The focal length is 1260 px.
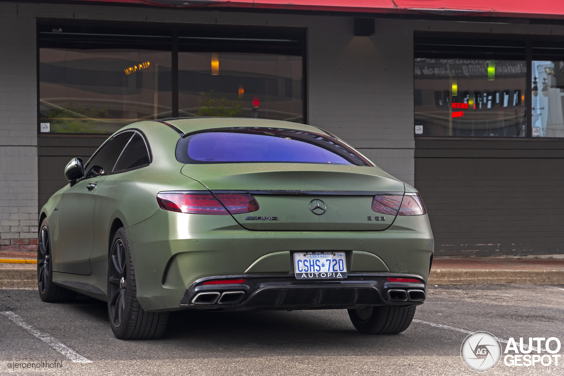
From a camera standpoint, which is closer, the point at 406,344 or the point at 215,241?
the point at 215,241

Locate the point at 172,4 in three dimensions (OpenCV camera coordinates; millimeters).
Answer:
(-1444, -2412, 16543)

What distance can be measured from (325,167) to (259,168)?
0.54 meters

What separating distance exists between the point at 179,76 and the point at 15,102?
2.77 m

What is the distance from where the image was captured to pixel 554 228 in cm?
2203

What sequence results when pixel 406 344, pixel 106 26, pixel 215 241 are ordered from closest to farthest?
pixel 215 241 < pixel 406 344 < pixel 106 26

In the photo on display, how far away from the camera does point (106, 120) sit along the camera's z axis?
785 inches

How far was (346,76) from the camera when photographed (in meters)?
20.8

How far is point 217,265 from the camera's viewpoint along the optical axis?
25.0ft

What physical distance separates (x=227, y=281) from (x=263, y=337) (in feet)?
5.85

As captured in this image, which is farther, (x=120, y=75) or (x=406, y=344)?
(x=120, y=75)

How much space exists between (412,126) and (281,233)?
13725 millimetres

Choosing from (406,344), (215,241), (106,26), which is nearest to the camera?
(215,241)

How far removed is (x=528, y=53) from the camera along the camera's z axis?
73.0 feet

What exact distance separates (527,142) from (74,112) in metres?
7.84

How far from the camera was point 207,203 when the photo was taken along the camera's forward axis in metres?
7.71

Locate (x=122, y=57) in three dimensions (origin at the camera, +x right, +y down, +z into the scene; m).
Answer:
(-2.55, -2.08, 20.07)

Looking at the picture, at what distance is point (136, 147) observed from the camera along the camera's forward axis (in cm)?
970

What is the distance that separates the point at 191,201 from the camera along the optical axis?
7728mm

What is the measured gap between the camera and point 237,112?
20679 millimetres

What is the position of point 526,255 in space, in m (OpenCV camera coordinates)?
(4.22, 1.17, 21.75)

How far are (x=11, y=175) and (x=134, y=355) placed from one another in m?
11.7

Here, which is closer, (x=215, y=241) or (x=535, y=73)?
(x=215, y=241)
